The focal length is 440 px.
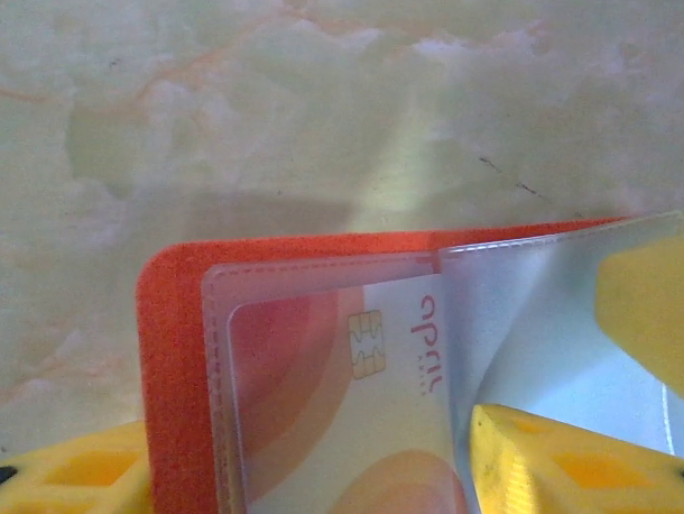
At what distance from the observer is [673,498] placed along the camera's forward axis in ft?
0.187

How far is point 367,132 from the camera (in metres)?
0.106

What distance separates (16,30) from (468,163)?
0.340 ft

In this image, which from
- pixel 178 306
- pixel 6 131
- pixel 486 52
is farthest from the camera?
pixel 486 52

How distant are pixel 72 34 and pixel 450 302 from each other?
3.86 inches

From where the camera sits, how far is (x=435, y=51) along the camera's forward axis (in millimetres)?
112

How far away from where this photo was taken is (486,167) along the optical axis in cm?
11.3

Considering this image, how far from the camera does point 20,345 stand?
86 millimetres

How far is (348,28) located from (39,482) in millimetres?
107

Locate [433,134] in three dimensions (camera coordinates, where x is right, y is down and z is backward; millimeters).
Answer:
(23, -31, -110)

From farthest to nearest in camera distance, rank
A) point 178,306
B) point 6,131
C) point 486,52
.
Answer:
point 486,52
point 6,131
point 178,306

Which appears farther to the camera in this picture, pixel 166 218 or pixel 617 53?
pixel 617 53

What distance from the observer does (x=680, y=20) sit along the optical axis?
132 millimetres

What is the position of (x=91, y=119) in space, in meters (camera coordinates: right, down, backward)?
(-0.053, -0.029, -0.092)

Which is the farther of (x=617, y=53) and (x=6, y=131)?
(x=617, y=53)

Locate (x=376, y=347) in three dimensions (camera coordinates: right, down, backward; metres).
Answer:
(0.006, 0.016, -0.080)

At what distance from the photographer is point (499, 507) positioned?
0.078 metres

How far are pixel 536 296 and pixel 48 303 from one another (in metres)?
0.106

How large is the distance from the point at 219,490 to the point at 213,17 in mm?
96

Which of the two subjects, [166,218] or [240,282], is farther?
[166,218]

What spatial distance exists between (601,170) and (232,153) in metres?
0.100

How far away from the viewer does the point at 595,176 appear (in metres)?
0.121

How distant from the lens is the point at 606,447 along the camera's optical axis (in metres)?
0.070
